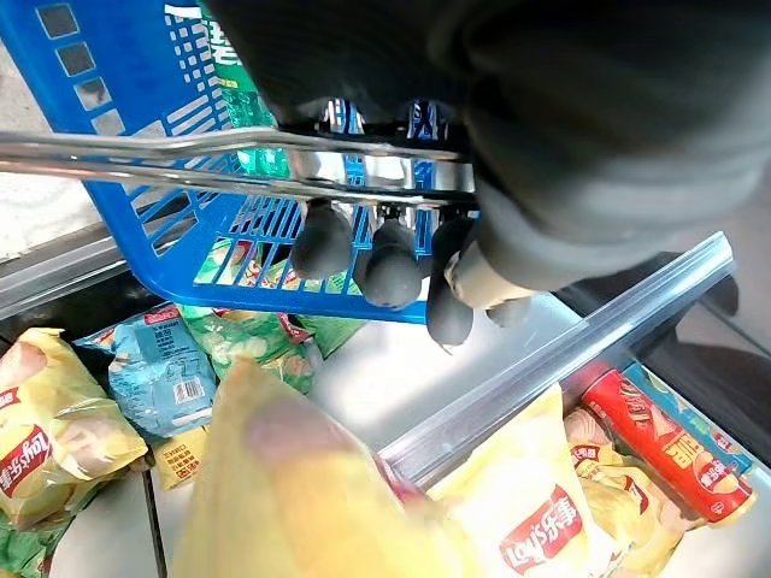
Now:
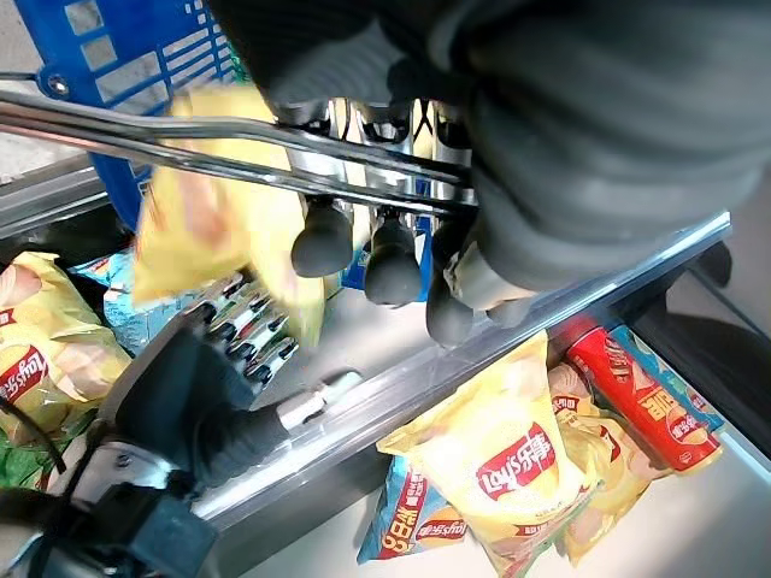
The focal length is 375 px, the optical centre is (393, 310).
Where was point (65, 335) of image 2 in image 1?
[70, 412]
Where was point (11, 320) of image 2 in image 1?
[15, 400]
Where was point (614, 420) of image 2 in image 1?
[639, 468]
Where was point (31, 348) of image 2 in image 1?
[35, 428]
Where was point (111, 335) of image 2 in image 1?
[116, 407]
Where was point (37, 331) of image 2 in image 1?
[42, 410]
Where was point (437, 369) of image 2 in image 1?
[451, 432]
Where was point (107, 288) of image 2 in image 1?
[113, 358]
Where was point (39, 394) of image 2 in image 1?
[42, 475]
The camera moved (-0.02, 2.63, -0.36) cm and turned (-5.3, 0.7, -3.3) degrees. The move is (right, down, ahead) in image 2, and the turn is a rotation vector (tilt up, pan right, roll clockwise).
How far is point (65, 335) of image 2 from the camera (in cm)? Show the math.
Match in image 1: (70, 412)
Lens distortion: small
Corrected for the turn = (70, 412) rotated by (5.3, -0.7, 3.3) degrees = (64, 358)
Parallax in y = 358 - 335 = 23 px
Pixels from centre = 358 - 310 = 48 px
Depth = (focal length · move down - pixels from centre · move ahead) / parallax = (375 · 2.63 - 48 · (-0.36)) / 23 = (986.25 - (-17.28)) / 23 = 1003.53 / 23 = 43.6 cm
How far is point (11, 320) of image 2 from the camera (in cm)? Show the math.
Match in image 1: (15, 400)
Lens distortion: small
Corrected for the turn = (15, 400) rotated by (5.3, -0.7, 3.3) degrees = (8, 343)
Parallax in y = 343 - 320 = 23 px
Pixels from centre = 343 - 310 = 33 px
Depth = (focal length · move down - pixels from centre · move ahead) / parallax = (375 · 2.63 - 33 · (-0.36)) / 23 = (986.25 - (-11.88)) / 23 = 998.13 / 23 = 43.4 cm
